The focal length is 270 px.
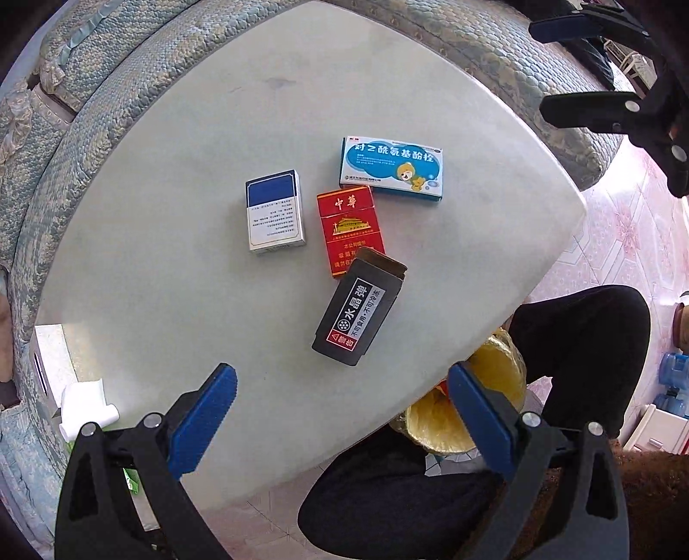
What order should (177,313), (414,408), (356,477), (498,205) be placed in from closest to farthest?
(498,205) → (177,313) → (356,477) → (414,408)

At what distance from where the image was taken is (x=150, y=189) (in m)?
0.315

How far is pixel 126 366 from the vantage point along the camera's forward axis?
12.28 inches

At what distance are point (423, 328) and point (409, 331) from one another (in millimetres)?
15

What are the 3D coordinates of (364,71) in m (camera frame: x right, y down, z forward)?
(0.033, -0.319, 0.288)

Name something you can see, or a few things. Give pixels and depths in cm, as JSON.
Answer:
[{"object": "black box", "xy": [358, 306], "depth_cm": 23.9}]

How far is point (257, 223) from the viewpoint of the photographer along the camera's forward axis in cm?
27.2

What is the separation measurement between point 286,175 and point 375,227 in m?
0.116

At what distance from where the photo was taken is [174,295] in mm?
304

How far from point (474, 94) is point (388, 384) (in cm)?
41.3

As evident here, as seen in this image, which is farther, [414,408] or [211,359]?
[414,408]

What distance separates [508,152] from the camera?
26.5 cm

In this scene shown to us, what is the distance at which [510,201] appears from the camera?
10.43 inches

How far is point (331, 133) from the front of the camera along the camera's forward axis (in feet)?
0.947

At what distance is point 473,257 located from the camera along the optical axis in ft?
0.883

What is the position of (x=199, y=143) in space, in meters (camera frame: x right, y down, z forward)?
(-0.211, -0.219, 0.308)

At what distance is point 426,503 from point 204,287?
0.484 m

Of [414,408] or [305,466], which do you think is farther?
[414,408]
